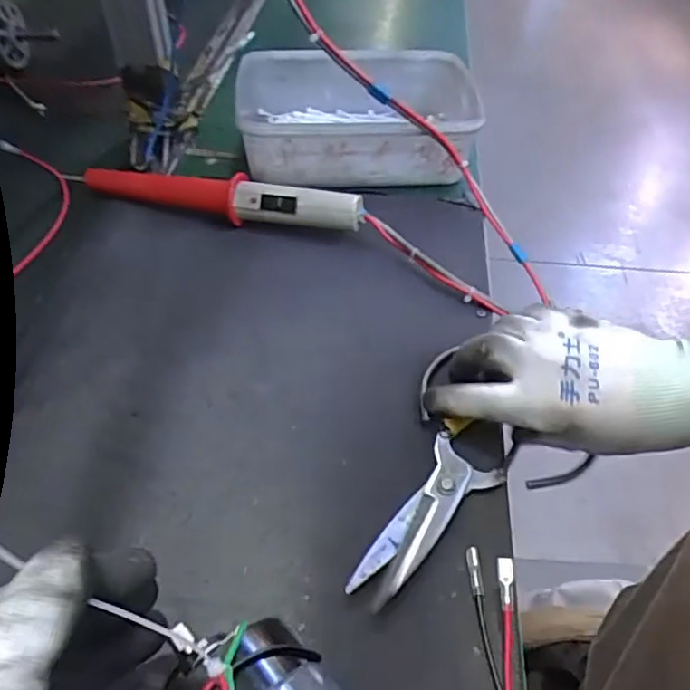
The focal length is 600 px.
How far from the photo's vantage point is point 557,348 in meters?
0.352

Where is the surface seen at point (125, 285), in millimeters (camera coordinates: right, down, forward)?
(-173, -47, 474)

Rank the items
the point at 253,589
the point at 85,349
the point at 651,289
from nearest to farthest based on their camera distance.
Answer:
the point at 253,589 < the point at 85,349 < the point at 651,289

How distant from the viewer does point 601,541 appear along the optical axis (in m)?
1.086

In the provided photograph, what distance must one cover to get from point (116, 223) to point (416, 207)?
27.0 cm

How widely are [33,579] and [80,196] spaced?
0.431 metres

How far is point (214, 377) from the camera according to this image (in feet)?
1.361

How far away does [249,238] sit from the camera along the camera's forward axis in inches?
20.28

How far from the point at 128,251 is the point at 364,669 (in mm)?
368

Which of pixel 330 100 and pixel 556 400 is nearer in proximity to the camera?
pixel 556 400

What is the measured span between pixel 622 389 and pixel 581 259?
1.478 metres

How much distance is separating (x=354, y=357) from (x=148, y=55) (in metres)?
0.342

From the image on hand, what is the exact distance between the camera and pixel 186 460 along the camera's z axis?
37.2 centimetres

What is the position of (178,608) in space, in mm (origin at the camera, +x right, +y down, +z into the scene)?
(-86, 136, 311)

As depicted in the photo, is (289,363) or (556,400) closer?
(556,400)

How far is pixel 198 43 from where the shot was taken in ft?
2.724

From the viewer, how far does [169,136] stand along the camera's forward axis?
588 mm

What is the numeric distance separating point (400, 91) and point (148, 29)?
10.21 inches

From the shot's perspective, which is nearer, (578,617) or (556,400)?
(556,400)

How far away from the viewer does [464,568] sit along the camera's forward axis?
327 mm

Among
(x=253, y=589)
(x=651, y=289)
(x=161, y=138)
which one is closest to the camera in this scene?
(x=253, y=589)

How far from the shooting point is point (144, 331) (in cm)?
44.8

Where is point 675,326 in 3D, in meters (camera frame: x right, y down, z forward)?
(0.826, -0.046, 1.504)
